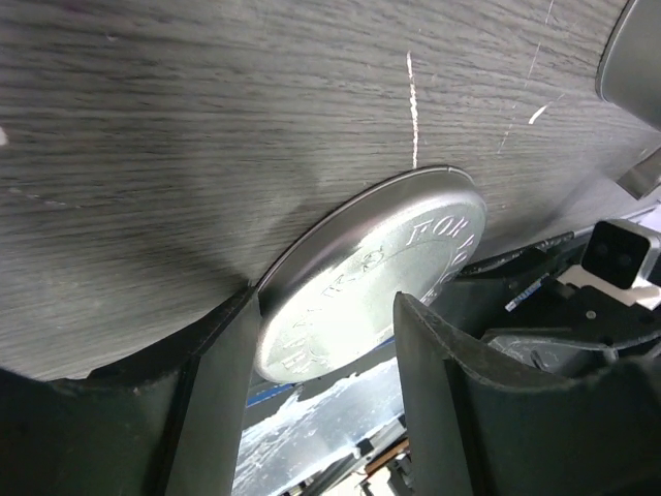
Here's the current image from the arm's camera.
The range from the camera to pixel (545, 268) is 29.7 cm.
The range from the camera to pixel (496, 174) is 19.7 cm.
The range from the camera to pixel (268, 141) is 10.2 cm.
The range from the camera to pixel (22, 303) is 9.6 cm.
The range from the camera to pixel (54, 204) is 8.2 cm.
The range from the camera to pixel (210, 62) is 7.9 cm.
